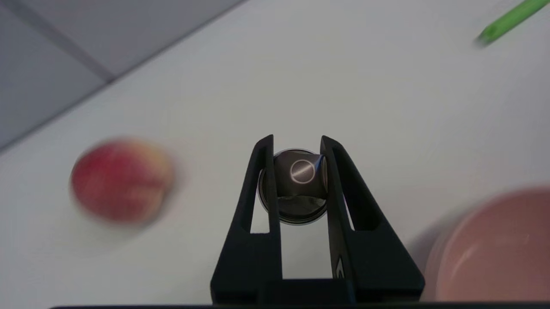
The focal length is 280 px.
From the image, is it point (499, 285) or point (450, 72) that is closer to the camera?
point (499, 285)

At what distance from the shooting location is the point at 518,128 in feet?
0.838

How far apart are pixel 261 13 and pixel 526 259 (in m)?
0.351

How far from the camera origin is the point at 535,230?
0.721ft

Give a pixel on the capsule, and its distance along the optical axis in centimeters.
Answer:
[297,185], 10.7 centimeters

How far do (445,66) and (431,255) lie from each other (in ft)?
0.615

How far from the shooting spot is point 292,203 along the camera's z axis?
11.1 cm

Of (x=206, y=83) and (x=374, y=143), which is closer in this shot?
(x=374, y=143)

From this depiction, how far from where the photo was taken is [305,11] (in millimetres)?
318

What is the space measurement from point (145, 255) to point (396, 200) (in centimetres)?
24.1

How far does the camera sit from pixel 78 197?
0.219m

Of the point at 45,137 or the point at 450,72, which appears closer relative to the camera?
the point at 450,72

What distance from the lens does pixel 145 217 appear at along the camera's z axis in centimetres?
25.2

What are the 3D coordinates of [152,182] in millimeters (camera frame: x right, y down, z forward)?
(-111, 21, 243)

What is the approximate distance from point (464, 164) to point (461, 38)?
5.36 inches

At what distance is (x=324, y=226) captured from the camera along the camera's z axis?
253mm

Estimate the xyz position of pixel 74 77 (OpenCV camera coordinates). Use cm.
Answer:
(-21.6, -8.6, 29.0)

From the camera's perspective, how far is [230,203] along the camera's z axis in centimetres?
26.8
